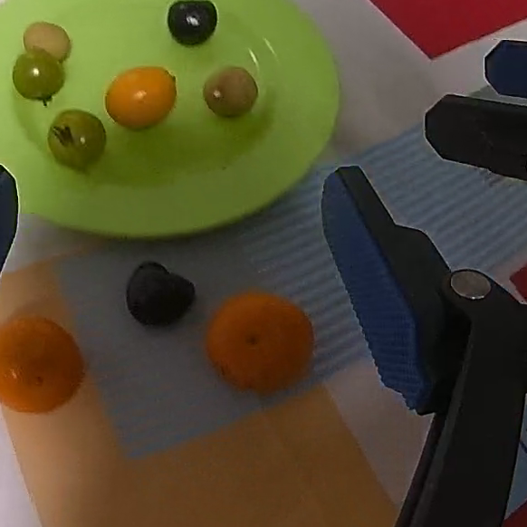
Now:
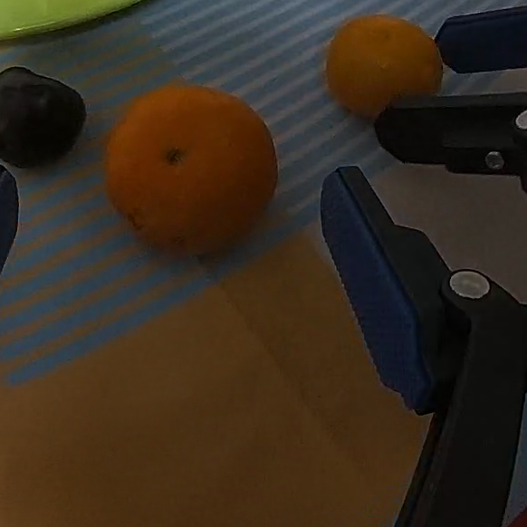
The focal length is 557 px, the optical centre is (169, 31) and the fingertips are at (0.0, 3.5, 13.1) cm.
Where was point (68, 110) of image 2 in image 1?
[185, 295]
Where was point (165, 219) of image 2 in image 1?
[244, 373]
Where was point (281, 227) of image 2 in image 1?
[310, 378]
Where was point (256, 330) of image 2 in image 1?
[286, 440]
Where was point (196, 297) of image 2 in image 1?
[249, 417]
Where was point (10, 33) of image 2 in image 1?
[143, 234]
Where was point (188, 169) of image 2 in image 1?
[263, 348]
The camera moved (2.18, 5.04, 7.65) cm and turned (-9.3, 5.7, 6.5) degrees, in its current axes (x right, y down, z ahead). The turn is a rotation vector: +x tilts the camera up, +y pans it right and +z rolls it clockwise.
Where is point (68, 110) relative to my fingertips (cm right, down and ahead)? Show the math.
In image 1: (185, 295)
Lens distortion: too large to triangulate
Depth by eye ≈ 14.4 cm
Right of the camera = (x - centre x) · depth / focal length = (68 - 169) · 14.4 / 557 = -2.6 cm
Down from the camera = (y - centre y) · depth / focal length = (110 - 31) · 14.4 / 557 = 2.0 cm
Offset = (right, down, depth) - fingertips = (-2.6, 2.0, 14.4) - (0.0, 3.5, 13.1) = (-2.6, -1.5, 1.3) cm
Between the fingers? no
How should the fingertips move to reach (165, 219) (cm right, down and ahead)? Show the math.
In image 1: (244, 373)
Lens distortion: too large to triangulate
Depth by eye ≈ 11.6 cm
Right of the camera ≈ -0.1 cm
Down from the camera ≈ 4.1 cm
Offset = (right, down, depth) - fingertips = (-0.1, 4.1, 11.6) - (0.0, 3.5, 13.1) = (-0.1, 0.6, -1.5) cm
Between the fingers? yes
